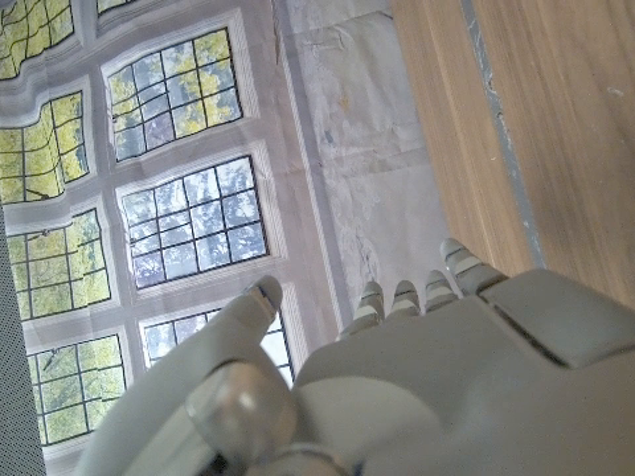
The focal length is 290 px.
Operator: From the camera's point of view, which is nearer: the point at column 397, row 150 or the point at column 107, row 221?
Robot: the point at column 397, row 150
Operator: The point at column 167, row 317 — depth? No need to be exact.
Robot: about 573 millimetres
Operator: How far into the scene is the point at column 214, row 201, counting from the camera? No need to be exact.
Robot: about 561 millimetres
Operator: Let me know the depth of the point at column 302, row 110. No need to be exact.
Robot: about 539 millimetres
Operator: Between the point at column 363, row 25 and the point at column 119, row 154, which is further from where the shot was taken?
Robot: the point at column 119, row 154
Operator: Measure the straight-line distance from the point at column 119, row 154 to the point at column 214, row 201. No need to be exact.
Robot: about 231 millimetres
